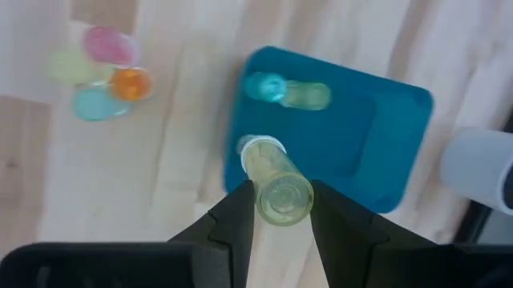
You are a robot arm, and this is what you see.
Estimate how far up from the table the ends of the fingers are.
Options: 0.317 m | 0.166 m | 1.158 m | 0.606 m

0.166 m

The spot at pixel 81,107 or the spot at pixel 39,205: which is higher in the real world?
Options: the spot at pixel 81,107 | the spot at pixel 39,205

the spot at pixel 81,107

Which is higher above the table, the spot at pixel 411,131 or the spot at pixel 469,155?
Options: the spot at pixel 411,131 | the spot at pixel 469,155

the spot at pixel 411,131

